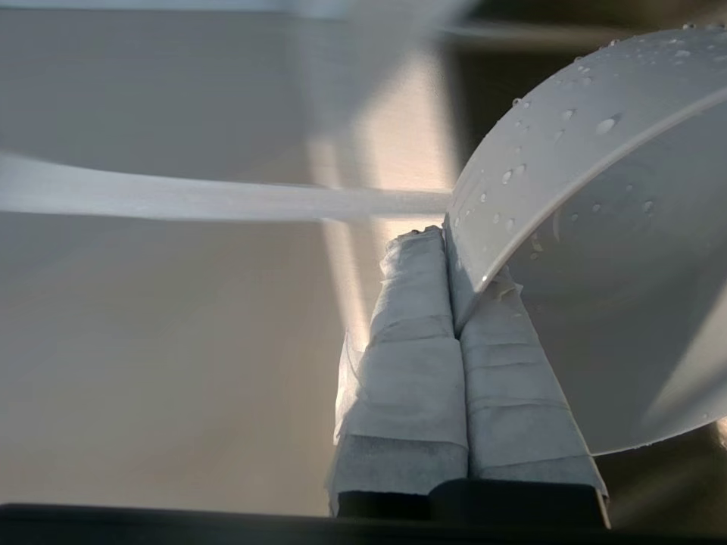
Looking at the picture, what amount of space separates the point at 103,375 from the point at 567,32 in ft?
1.575

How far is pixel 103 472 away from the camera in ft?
1.424

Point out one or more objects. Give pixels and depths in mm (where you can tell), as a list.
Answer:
- stream [214, 200]
- wet bowl [669, 250]: 161 mm

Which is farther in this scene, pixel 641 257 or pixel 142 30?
pixel 142 30

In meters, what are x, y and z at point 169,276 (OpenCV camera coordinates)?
(-0.175, 0.004, 0.457)

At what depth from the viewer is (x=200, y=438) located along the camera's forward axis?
46.2 cm

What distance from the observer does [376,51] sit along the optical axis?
427 mm

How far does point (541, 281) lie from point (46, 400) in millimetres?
423

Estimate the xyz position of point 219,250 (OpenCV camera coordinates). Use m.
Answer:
(-0.135, -0.021, 0.474)

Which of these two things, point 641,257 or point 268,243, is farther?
point 268,243

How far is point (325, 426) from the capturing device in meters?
0.505

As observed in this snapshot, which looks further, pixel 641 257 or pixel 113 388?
pixel 113 388

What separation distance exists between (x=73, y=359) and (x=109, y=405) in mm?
49

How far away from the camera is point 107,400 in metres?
0.437

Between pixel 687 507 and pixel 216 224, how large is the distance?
0.476m

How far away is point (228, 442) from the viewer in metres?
0.471

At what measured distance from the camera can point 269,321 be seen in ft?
1.604

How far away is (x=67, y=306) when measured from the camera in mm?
429
